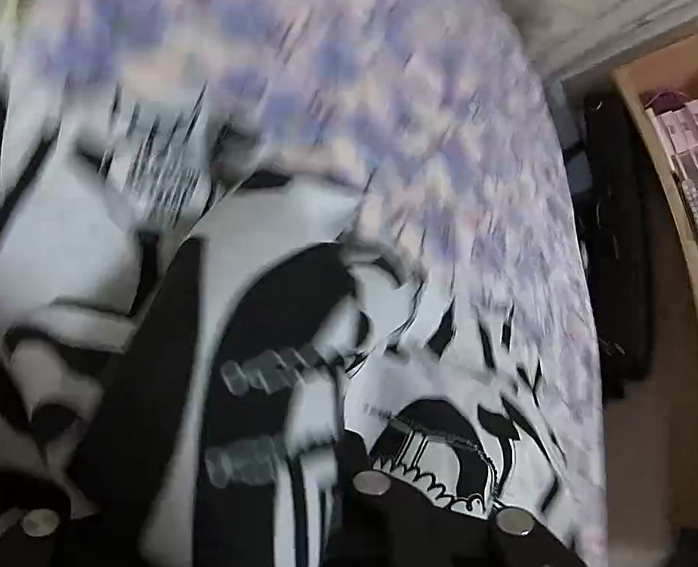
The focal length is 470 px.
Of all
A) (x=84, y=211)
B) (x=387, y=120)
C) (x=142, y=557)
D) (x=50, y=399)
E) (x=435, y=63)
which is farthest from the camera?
(x=435, y=63)

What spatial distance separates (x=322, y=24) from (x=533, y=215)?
41.4 cm

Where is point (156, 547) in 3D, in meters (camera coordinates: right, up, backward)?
(-0.028, -0.042, -0.060)

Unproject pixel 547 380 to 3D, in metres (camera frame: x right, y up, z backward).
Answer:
(0.236, -0.112, -0.504)

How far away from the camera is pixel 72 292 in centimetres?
13.4

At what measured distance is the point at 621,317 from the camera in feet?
3.23

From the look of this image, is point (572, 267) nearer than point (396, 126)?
No

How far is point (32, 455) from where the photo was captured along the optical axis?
0.357ft

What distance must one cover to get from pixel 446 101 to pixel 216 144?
33.8 cm

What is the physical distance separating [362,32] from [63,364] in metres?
0.37

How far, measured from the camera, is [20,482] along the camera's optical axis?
10.3cm

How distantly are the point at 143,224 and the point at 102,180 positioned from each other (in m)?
0.02

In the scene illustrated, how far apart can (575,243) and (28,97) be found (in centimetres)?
82.0

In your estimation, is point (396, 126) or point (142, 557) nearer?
point (142, 557)

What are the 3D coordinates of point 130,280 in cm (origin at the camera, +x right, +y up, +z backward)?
(-7.7, 0.1, -15.2)

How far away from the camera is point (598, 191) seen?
1066 mm

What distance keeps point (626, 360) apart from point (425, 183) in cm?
88.7

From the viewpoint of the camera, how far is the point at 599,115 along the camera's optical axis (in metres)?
1.08

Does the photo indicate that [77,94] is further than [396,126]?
No

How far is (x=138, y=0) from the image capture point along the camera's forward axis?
201 millimetres

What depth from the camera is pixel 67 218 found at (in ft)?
0.46

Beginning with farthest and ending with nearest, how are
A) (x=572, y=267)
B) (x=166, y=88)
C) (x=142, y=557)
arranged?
1. (x=572, y=267)
2. (x=166, y=88)
3. (x=142, y=557)

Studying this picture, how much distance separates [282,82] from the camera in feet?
0.90
